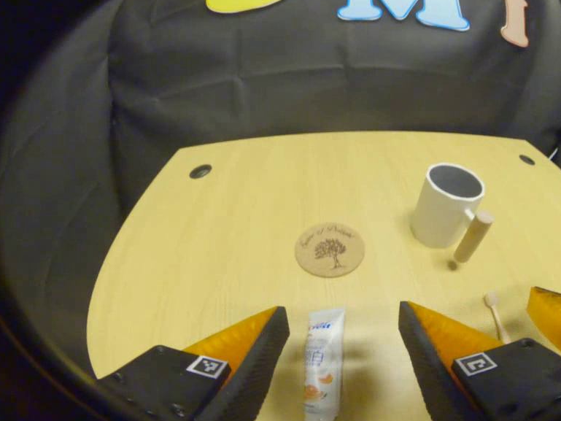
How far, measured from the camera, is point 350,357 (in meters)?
0.207

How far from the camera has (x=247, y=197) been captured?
0.464 m

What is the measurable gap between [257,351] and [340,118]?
0.765 metres

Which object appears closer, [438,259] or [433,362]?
[433,362]

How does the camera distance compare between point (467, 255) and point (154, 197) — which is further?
point (154, 197)

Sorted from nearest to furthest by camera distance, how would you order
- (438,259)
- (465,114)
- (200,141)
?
(438,259)
(465,114)
(200,141)

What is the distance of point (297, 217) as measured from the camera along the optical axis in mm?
401

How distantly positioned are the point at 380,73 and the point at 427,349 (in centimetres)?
77.4

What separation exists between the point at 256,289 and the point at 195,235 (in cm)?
16.9

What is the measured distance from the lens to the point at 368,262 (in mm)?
294

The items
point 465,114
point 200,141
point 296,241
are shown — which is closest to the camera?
point 296,241

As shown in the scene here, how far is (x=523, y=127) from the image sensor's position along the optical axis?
0.479 meters

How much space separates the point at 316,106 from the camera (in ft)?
2.246

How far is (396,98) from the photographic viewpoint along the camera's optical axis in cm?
60.5

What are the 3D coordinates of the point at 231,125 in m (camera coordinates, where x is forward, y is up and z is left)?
(0.781, 0.335, 0.190)

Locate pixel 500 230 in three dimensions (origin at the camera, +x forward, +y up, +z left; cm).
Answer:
(27.0, -4.3, -37.1)

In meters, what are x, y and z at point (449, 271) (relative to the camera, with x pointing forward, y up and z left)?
(0.249, -0.099, -0.224)

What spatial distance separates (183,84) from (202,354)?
89.6cm

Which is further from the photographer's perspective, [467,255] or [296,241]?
[296,241]

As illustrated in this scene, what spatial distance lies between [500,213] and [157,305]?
62.8cm

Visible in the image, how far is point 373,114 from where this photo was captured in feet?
2.179

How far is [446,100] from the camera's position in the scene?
551 mm

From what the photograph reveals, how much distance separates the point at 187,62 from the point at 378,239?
86.0 cm
